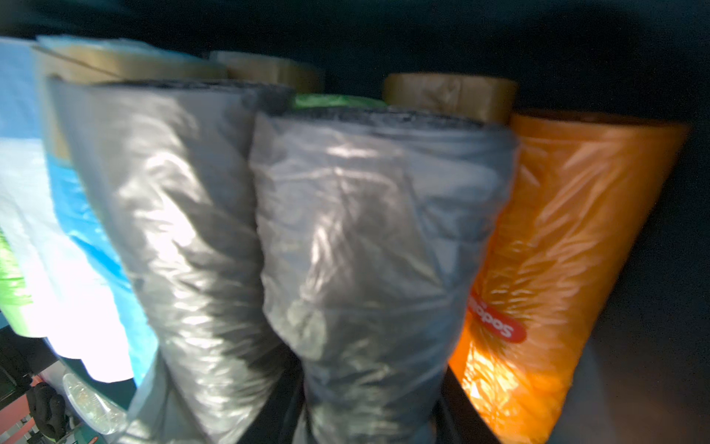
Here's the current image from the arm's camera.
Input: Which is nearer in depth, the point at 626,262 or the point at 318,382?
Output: The point at 318,382.
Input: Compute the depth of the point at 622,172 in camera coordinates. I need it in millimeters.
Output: ~64mm.
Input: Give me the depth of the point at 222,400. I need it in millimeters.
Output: ~73mm.
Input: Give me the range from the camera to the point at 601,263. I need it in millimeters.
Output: ~72mm.
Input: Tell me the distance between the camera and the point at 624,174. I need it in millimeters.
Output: ~64mm.
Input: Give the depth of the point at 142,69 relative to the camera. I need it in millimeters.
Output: ~70mm.
